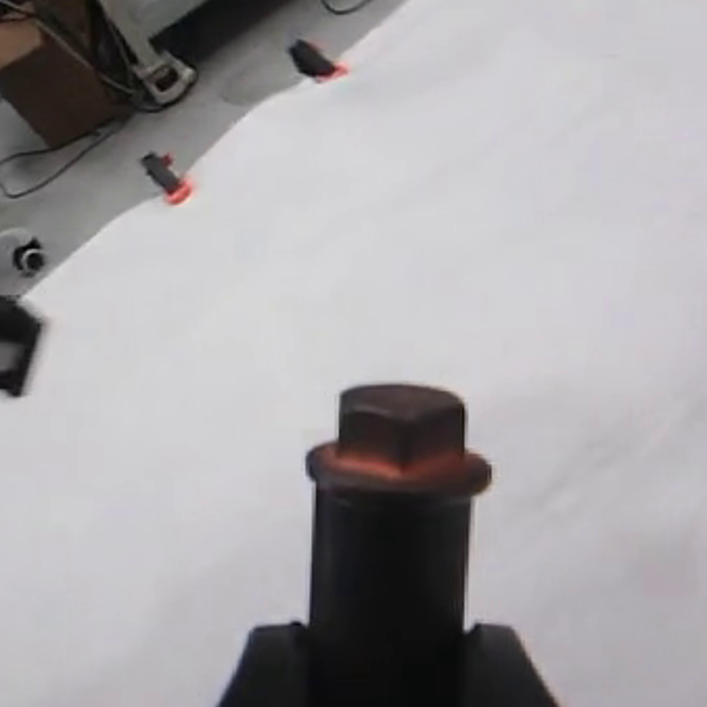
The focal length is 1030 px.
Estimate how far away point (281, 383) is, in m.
0.505
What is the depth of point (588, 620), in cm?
36.4
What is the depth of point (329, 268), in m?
0.542
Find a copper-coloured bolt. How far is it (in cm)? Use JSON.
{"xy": [400, 436], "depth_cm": 10.4}
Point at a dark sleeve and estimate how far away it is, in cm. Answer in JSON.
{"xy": [390, 620], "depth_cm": 10.6}
